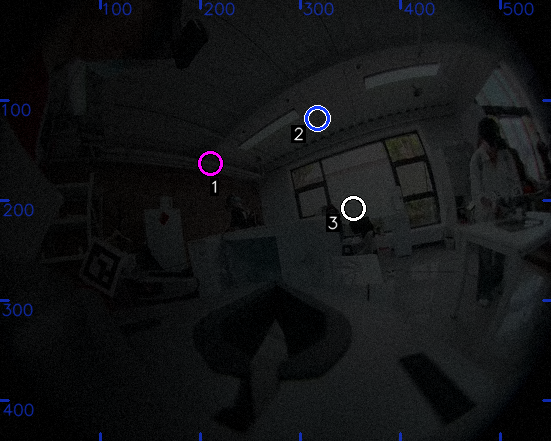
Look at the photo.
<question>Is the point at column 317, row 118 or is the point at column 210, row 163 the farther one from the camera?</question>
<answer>The point at column 210, row 163.</answer>
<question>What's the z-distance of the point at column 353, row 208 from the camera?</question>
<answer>8.9ft.</answer>
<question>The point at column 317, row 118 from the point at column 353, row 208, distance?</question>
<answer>6.7ft.</answer>
